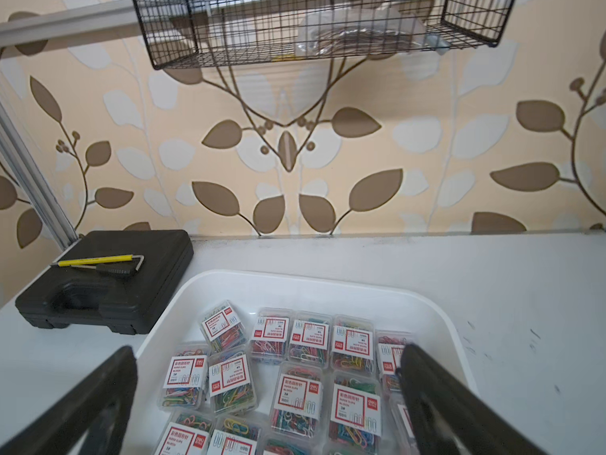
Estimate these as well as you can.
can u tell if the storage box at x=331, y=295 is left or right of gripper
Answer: right
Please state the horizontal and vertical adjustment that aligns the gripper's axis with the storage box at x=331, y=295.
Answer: 9.1 centimeters right / 17.8 centimeters down
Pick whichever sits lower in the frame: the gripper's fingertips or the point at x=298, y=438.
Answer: the point at x=298, y=438
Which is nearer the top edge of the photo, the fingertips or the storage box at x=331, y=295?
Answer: the storage box at x=331, y=295
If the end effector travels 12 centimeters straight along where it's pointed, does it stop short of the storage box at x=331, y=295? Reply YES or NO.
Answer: YES
